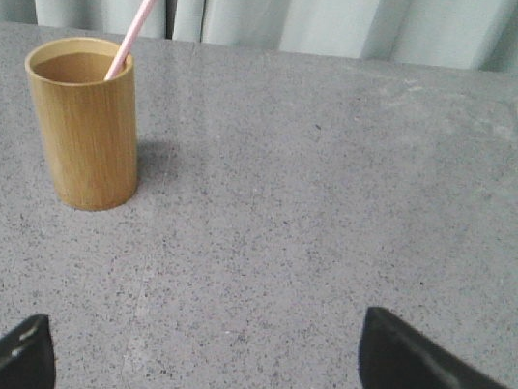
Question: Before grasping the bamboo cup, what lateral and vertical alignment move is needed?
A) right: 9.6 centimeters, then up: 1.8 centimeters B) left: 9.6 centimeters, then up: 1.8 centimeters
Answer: B

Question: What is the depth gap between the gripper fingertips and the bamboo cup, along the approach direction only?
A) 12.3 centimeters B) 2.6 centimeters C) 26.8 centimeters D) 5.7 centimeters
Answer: C

